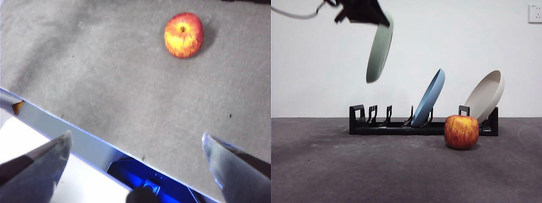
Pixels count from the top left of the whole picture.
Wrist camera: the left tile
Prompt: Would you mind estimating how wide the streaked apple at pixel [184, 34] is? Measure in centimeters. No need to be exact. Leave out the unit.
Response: 7

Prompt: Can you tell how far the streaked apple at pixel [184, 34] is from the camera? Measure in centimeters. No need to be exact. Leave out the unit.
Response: 32

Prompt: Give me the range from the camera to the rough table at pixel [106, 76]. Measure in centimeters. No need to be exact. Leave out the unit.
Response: 43

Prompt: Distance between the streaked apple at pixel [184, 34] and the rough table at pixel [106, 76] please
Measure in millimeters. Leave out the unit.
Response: 193

